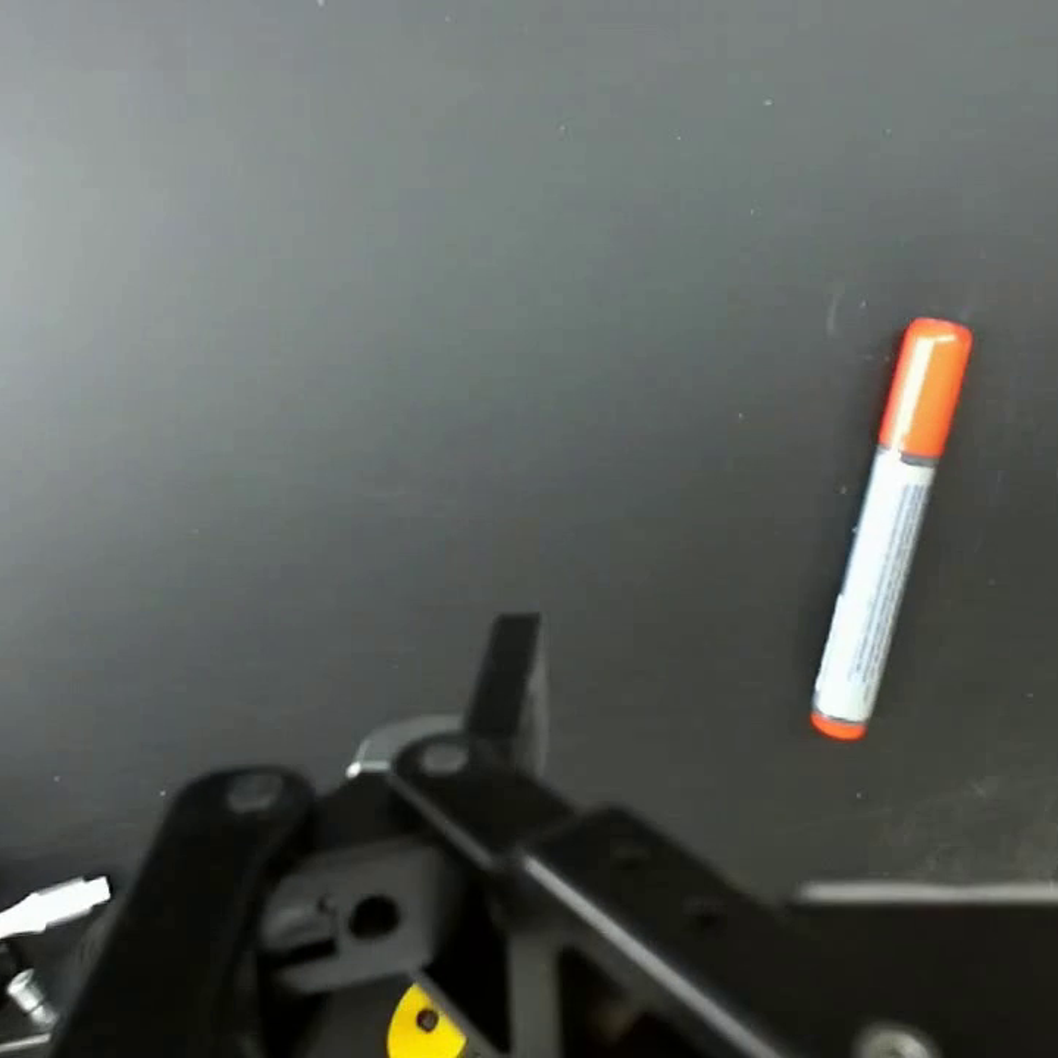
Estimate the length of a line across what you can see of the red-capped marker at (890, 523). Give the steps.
True size ≈ 13.6 cm
Opposite edges: (837, 738), (942, 321)
Apparent size = √((942 - 837)² + (738 - 321)²) = 430 px
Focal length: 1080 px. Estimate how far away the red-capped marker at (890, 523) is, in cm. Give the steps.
Depth = focal length × true size / apparent size = 1080 × 13.6 / 430 = 34.2 cm
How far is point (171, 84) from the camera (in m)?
0.28
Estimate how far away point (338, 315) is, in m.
0.30
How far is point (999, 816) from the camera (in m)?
0.37
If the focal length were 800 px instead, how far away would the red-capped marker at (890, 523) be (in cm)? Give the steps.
Depth = focal length × true size / apparent size = 800 × 13.6 / 430 = 25.3 cm
